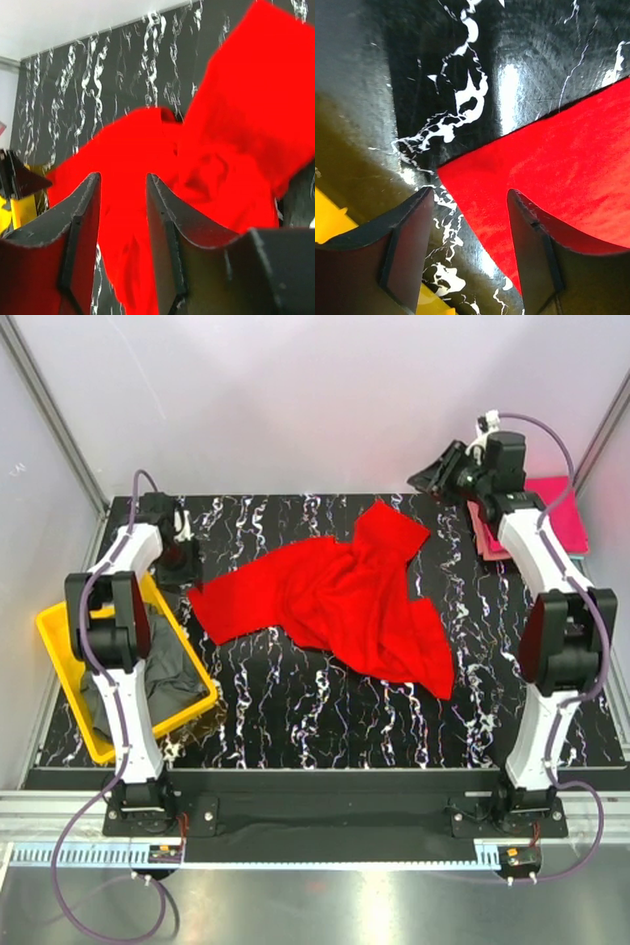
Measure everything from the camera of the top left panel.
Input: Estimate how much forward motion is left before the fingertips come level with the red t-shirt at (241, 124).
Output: Approx. 14.6 centimeters.
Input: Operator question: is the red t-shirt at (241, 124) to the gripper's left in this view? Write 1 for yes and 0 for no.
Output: 0
